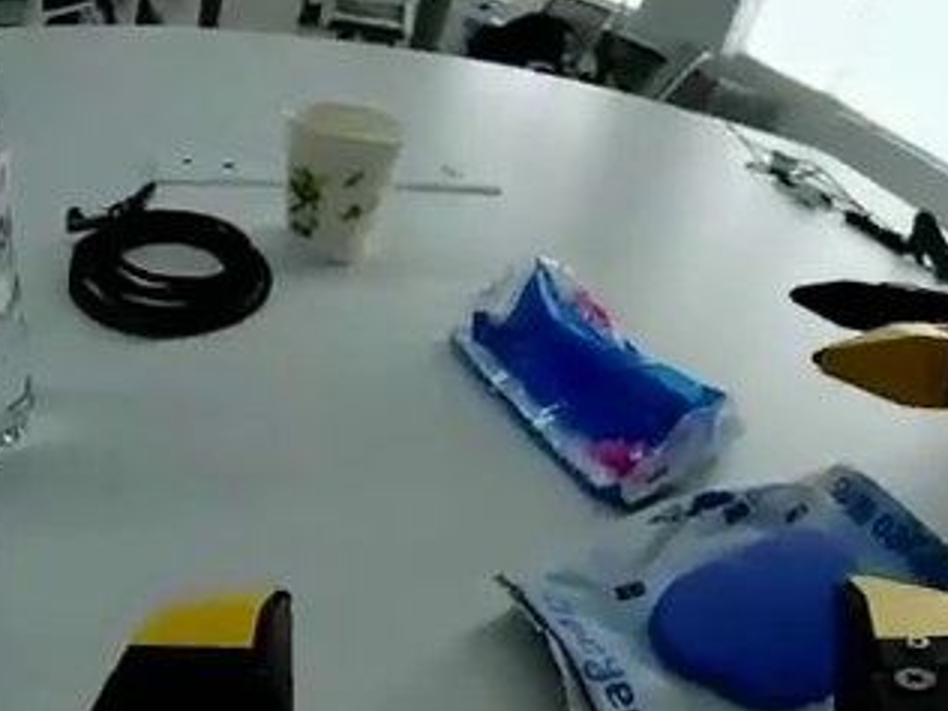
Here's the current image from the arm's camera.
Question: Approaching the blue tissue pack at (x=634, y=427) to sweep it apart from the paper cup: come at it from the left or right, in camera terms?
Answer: Left

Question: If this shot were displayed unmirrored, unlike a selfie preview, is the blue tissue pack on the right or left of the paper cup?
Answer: Right

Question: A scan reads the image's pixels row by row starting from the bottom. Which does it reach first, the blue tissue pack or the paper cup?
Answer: The blue tissue pack

